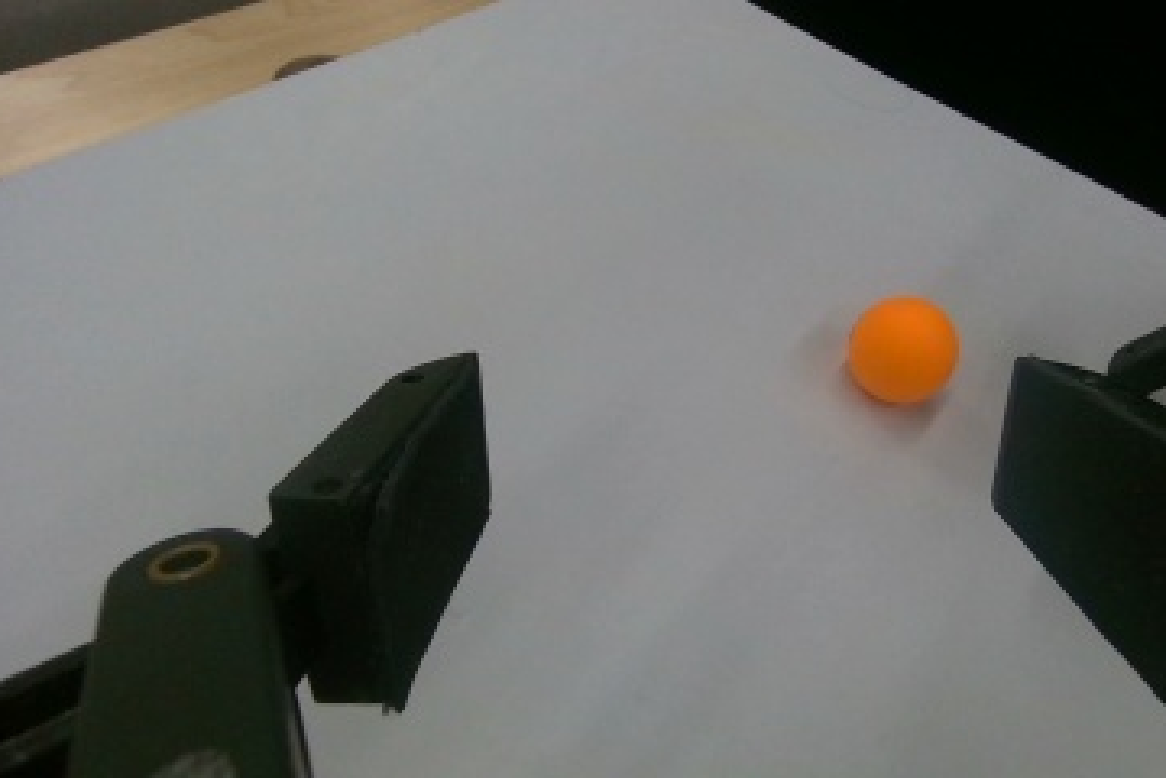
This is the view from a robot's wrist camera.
Exceeds 6.1 centimetres in width: the orange ball at (905, 348)? Return JSON.
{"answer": false}
